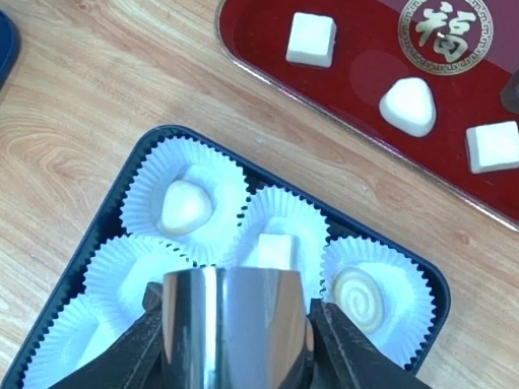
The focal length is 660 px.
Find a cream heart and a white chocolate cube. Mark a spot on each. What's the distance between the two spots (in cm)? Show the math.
Cream heart: at (184, 206), depth ≈ 38.2 cm
White chocolate cube: at (311, 38), depth ≈ 38.2 cm
Gap in the image plane ≈ 12.3 cm
Depth gap = 38.2 − 38.2 = 0.0 cm
Total distance = √(gap in the image plane² + depth gap²) = √(12.3² + 0.0²) = 12.3 cm
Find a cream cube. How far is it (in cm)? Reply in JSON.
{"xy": [272, 251], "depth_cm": 37.4}
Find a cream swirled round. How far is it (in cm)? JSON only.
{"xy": [360, 298], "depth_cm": 37.3}
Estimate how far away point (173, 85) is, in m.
0.407
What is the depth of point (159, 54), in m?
0.409
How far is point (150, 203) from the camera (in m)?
0.376
